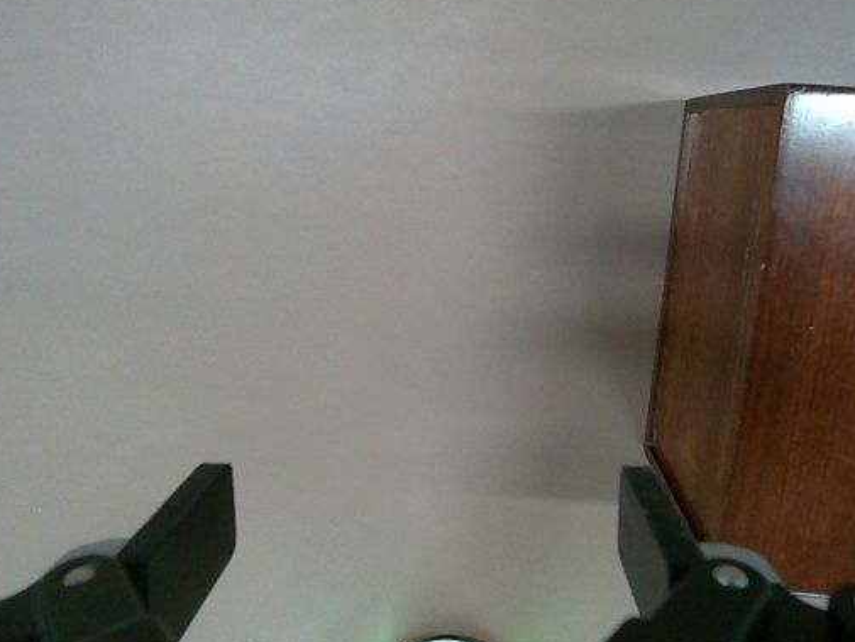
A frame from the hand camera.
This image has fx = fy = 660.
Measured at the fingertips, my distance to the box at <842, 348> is 35.8 centimeters.
